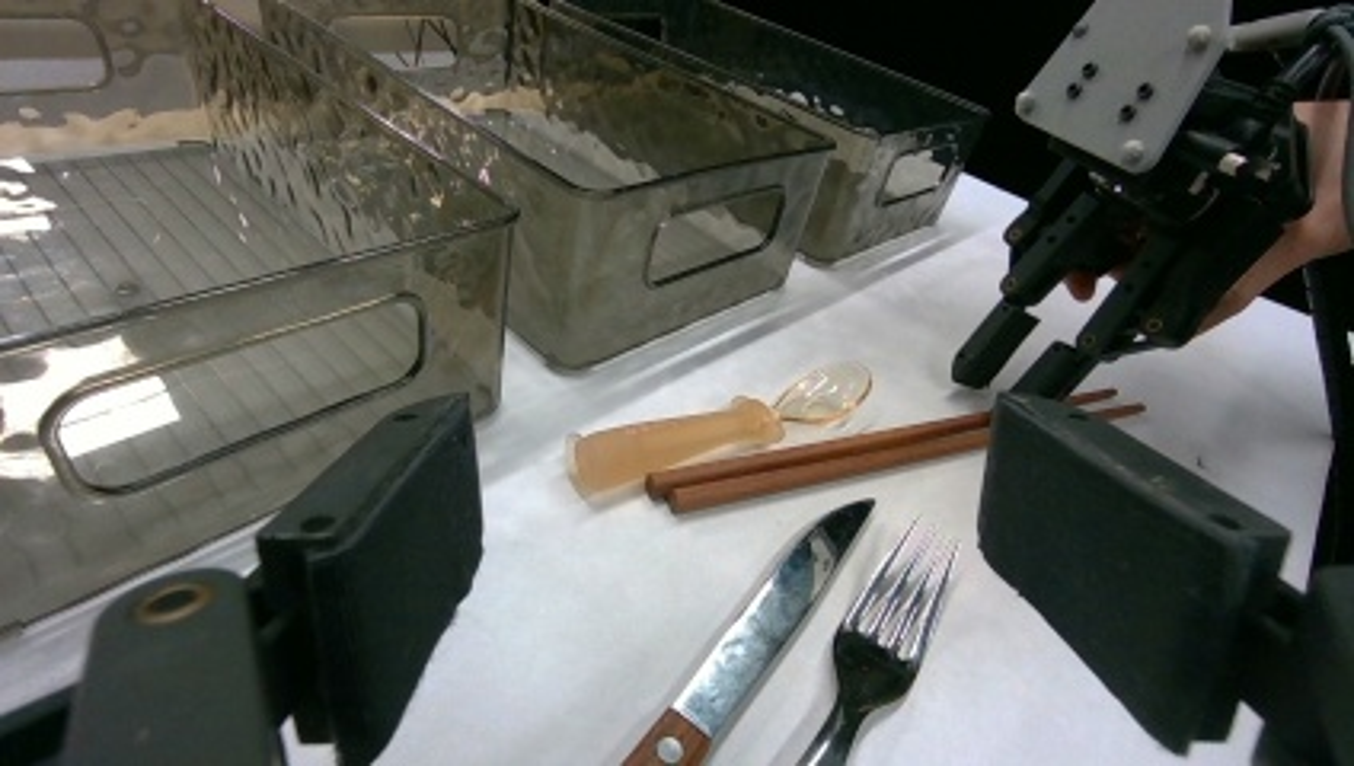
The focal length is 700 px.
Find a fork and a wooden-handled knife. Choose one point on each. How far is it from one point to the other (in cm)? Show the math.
Fork: at (886, 614), depth ≈ 20.9 cm
Wooden-handled knife: at (768, 623), depth ≈ 19.7 cm
Gap in the image plane ≈ 3.7 cm
Depth gap = 20.9 - 19.7 = 1.2 cm
Straight-line distance = sqrt(gap in the image plane^2 + depth gap^2) = sqrt(3.7^2 + 1.2^2) = 3.9 cm
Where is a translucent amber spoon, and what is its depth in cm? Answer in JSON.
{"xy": [704, 438], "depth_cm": 24.3}
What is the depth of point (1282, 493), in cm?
30.4
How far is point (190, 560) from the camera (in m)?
0.177
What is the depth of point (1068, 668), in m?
0.207
